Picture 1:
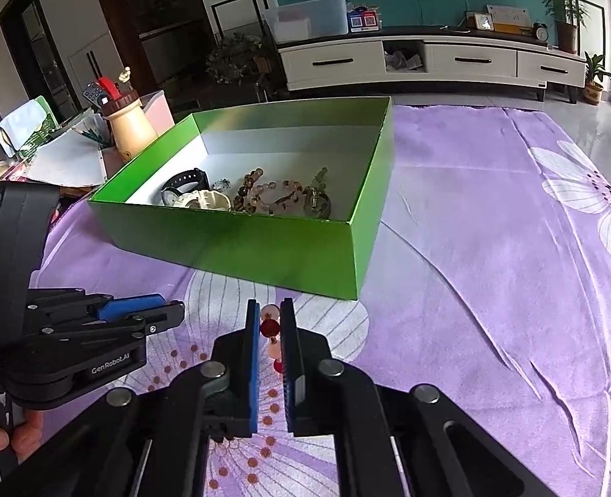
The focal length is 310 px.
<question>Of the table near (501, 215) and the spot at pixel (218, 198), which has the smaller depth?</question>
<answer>The table near (501, 215), it seems.</answer>
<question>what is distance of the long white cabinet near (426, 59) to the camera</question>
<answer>Roughly 55.6 in from the viewpoint.</answer>
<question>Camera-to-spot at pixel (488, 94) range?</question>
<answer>It's about 58.4 in away.</answer>
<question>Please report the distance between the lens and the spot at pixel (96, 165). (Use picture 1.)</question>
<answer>Roughly 16.2 in.</answer>
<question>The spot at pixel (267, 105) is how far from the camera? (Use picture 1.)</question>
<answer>Around 13.6 in.</answer>
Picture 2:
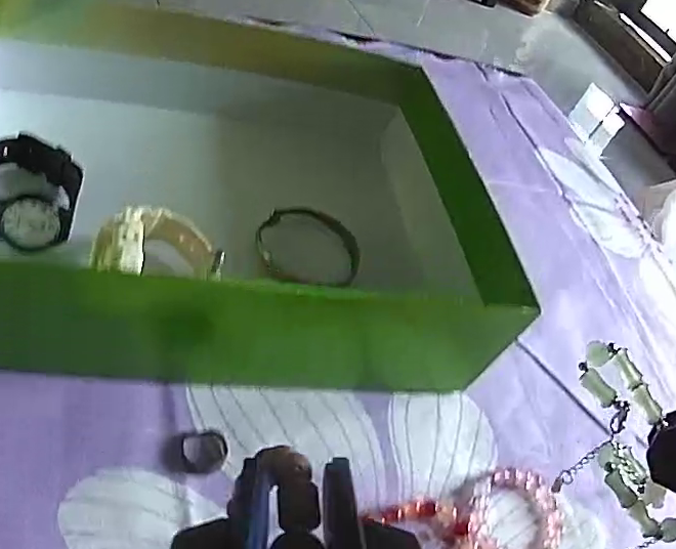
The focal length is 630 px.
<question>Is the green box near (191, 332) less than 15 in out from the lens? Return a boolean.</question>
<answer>True</answer>
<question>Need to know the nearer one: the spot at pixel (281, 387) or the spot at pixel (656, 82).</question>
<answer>That would be the spot at pixel (281, 387).</answer>
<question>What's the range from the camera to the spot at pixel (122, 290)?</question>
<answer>Looks like 8.4 in.</answer>
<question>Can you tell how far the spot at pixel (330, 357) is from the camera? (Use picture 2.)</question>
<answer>Roughly 10.8 in.</answer>
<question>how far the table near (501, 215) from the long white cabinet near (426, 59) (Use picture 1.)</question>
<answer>Approximately 64.5 in.</answer>
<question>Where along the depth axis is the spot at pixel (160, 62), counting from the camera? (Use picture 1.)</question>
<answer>It's roughly 98.8 in from the lens.</answer>
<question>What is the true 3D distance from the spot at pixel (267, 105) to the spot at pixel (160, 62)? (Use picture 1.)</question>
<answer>About 123.0 in.</answer>
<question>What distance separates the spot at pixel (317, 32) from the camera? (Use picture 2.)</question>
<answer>Around 21.6 in.</answer>
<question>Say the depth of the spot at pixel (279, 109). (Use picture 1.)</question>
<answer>Maybe 13.6 in.</answer>
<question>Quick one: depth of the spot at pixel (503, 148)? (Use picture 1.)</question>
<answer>The spot at pixel (503, 148) sits about 12.6 in away.</answer>
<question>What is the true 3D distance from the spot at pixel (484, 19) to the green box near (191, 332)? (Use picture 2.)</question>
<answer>Just about 88.7 in.</answer>
